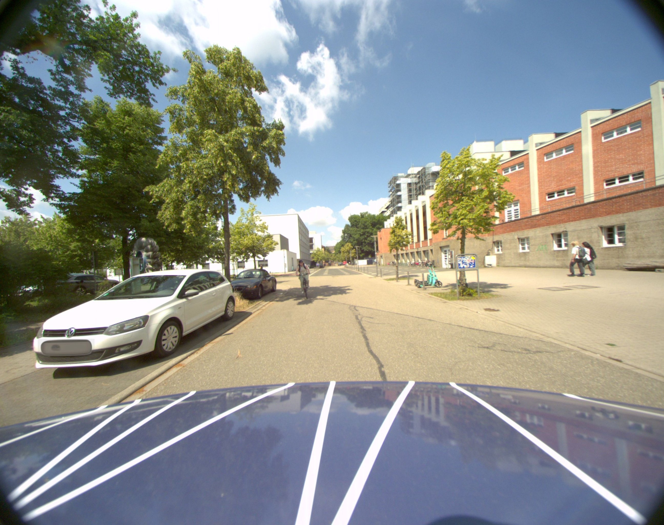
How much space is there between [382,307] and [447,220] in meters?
4.21

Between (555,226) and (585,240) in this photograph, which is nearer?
(585,240)

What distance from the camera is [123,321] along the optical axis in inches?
140

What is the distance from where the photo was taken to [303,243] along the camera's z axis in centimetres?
7553

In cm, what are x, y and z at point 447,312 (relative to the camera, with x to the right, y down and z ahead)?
(436, 179, 885)

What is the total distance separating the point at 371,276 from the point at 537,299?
16.8 m

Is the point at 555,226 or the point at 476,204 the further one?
the point at 555,226

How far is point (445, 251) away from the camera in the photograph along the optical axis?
1060 inches

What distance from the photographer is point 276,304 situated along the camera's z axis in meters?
9.68

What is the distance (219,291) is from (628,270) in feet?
62.5

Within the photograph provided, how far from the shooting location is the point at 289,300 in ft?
34.2

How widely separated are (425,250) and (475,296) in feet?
96.9

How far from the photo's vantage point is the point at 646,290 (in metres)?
8.14

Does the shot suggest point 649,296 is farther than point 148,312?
Yes

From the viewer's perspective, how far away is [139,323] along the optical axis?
3568mm

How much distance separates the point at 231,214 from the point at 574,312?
11539 mm

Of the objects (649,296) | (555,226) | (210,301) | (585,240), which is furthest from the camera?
(555,226)

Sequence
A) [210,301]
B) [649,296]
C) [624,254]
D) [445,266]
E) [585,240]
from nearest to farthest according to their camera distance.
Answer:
[210,301] < [649,296] < [624,254] < [585,240] < [445,266]

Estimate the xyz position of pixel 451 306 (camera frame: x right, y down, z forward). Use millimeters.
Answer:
(4046, 1408, 7997)

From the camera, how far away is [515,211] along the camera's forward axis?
76.3 ft

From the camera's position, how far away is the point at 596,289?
878 centimetres

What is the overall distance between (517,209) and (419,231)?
23899 mm

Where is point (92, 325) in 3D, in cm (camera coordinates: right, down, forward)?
(-355, 88, 343)
